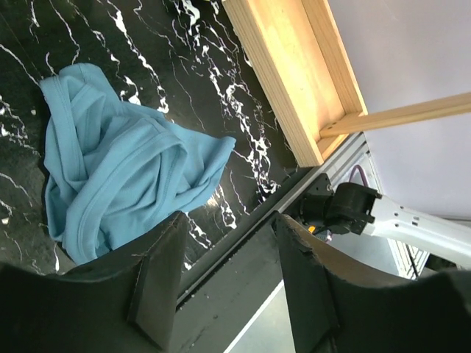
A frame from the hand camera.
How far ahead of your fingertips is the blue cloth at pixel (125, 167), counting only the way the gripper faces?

Roughly 0.139 m.

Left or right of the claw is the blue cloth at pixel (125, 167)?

Left.

